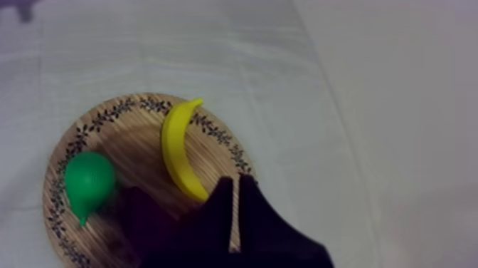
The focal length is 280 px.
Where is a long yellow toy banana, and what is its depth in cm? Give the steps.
Pixel: (178, 117)
Edges: (180, 103), (186, 194)
Size in the image = sqrt((186 - 180)**2 + (194 - 103)**2) = 91 px
True size ~ 12.2 cm
Distance from the camera = focal length * true size / size in the image = 280 * 12.2 / 91 = 37.5 cm
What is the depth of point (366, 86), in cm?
50.6
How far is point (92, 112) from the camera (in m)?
0.336
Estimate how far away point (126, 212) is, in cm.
32.0
